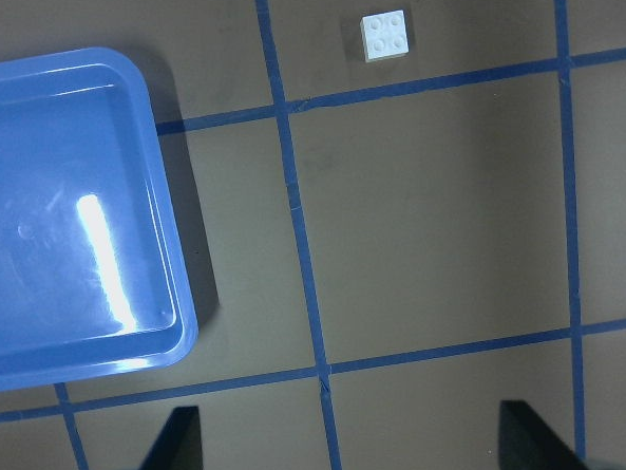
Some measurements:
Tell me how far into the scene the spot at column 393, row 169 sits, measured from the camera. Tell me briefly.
It's about 0.423 m away.
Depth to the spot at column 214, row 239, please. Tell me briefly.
Looks like 0.432 m.
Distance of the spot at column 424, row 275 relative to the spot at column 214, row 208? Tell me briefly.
Just about 0.196 m.
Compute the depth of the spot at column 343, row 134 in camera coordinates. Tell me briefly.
Estimated at 0.416 m.
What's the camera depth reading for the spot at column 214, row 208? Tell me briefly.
Close to 0.427 m.
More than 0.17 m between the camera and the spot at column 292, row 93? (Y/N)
Y
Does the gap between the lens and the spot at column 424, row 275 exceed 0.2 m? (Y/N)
Y
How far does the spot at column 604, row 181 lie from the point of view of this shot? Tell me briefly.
Maybe 0.428 m.
